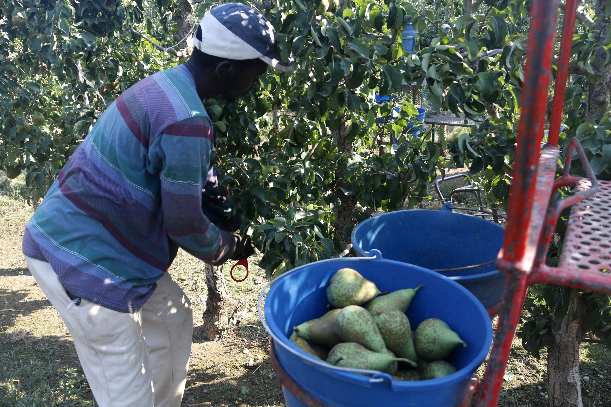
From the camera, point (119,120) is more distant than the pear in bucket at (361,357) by 16.7 centimeters.
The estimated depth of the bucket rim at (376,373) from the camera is 72.4 centimeters.
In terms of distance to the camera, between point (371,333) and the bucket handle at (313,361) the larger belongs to point (371,333).
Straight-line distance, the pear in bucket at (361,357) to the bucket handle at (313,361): 10.4 centimeters.
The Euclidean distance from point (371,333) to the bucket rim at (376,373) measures 15.7 centimeters.
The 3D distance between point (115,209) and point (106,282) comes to 13.8 centimeters.
